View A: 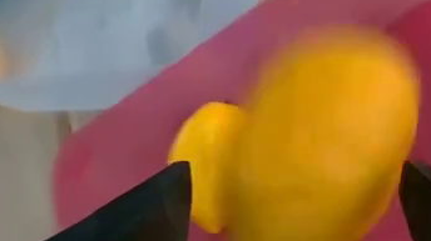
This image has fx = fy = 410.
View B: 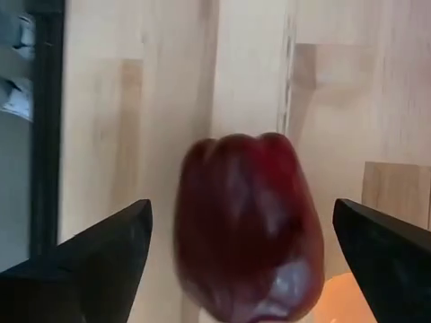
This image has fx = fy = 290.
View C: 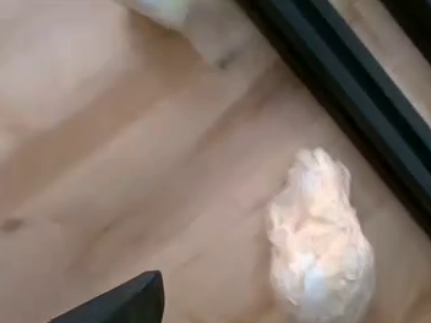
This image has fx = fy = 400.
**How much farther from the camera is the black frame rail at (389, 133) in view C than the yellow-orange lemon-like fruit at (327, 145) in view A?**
5.4 centimetres

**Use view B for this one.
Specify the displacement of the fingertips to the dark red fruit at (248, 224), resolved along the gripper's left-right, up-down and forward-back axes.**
left: 0.0 centimetres, then down: 0.3 centimetres, then back: 0.4 centimetres

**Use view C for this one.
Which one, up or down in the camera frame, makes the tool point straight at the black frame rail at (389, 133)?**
up

